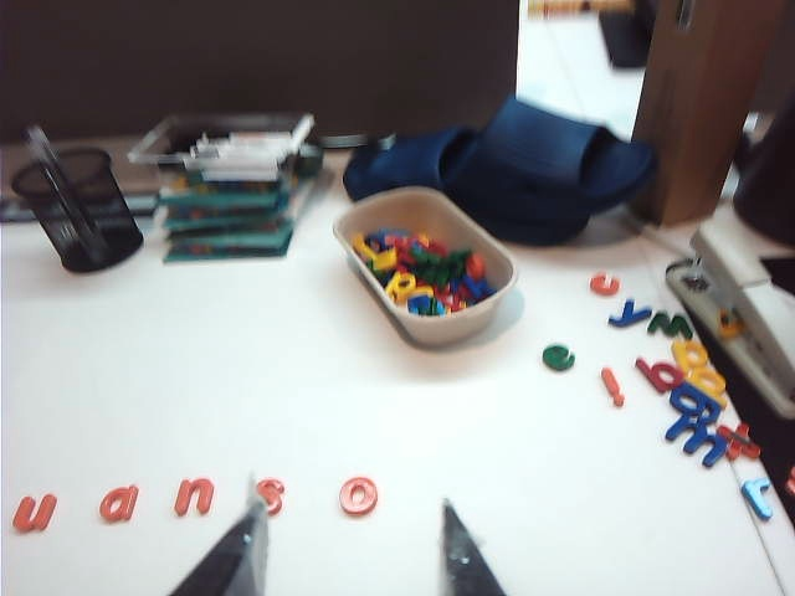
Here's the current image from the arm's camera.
(1) After the wrist spins the camera 360 degrees about its viewing axis, where does the stapler located at (x=745, y=298) appear, right or left?
Solution: right
(2) From the wrist camera's view, which side of the stapler located at (x=745, y=298) faces away from the gripper: right or left?
Solution: right
